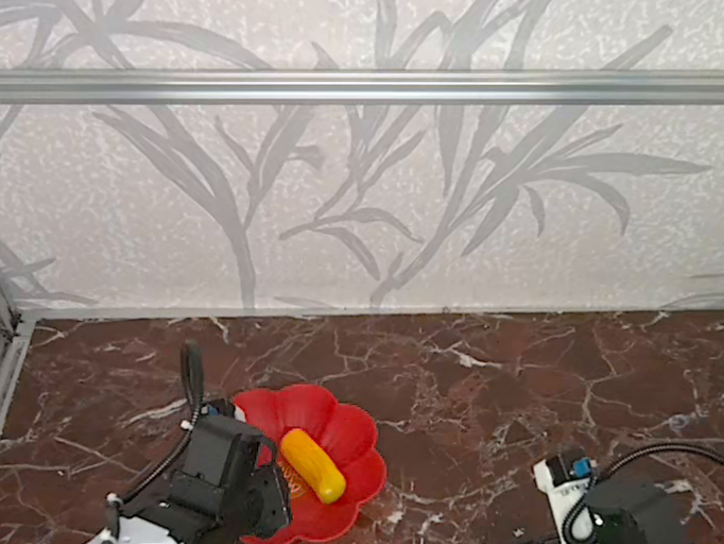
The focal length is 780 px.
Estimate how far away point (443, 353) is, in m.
1.193
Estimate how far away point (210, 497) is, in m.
0.701
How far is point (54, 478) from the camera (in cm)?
105.1
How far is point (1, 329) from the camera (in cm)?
125.6
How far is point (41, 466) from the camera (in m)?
1.062
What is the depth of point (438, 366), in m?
1.181
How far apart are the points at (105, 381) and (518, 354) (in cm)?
62.1
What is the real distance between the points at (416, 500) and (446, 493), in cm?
4.2
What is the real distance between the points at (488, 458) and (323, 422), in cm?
23.3
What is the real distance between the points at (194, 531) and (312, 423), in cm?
44.7
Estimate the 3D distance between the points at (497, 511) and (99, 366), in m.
0.621
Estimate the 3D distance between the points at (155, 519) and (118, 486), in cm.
42.0
